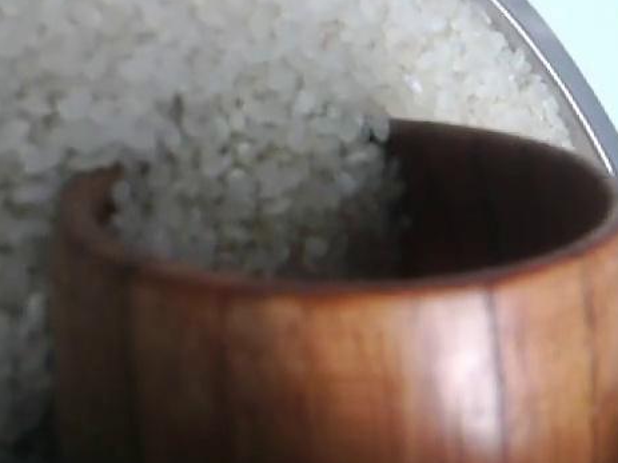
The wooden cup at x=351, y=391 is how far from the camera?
61 mm.

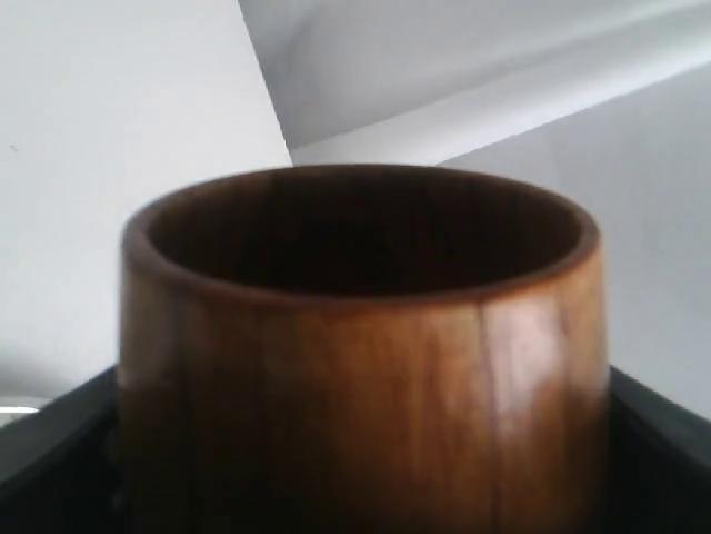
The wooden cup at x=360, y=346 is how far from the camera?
60 mm.

